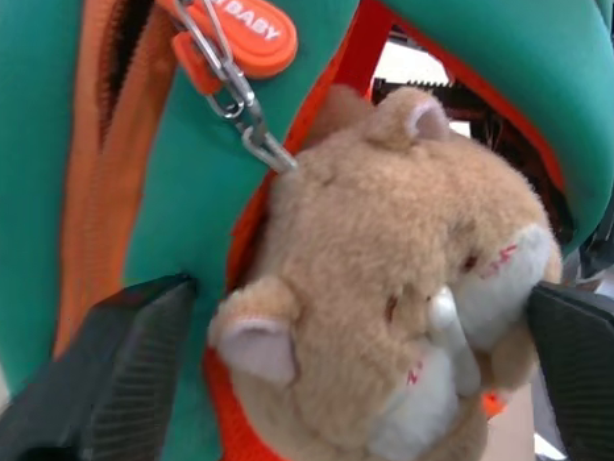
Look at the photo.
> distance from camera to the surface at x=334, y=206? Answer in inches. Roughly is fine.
4 inches.
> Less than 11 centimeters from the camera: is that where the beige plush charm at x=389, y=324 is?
Yes.
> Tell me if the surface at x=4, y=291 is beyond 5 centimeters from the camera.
Yes.
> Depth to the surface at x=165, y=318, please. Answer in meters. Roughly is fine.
0.08 meters.
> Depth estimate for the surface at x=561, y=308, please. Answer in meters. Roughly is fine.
0.09 meters.
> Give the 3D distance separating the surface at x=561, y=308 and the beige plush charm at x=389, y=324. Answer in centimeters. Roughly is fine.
3 centimeters.
